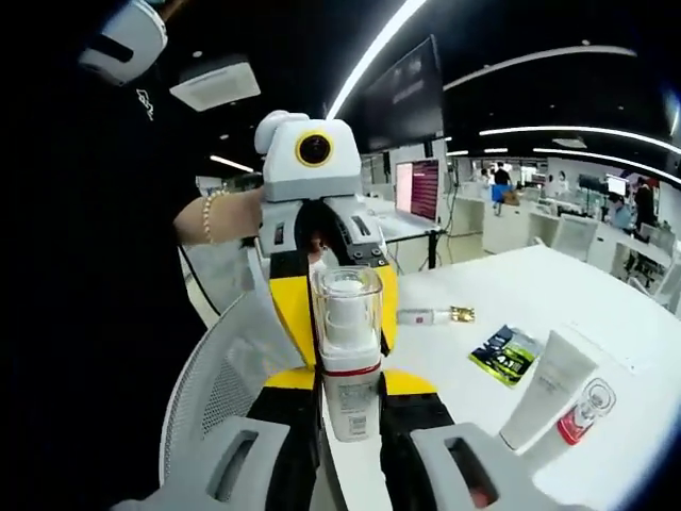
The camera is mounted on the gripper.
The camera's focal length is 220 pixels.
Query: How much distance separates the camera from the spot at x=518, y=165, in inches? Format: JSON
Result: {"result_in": 162.5}
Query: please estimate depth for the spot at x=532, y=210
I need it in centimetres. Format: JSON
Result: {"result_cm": 197.3}
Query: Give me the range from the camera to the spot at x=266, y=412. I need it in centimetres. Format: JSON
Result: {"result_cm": 6.2}
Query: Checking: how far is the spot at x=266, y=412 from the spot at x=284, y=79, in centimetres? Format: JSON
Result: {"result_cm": 358.1}
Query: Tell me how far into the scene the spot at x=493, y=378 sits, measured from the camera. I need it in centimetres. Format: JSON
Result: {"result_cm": 29.4}
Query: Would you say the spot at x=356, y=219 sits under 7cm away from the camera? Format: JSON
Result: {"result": false}
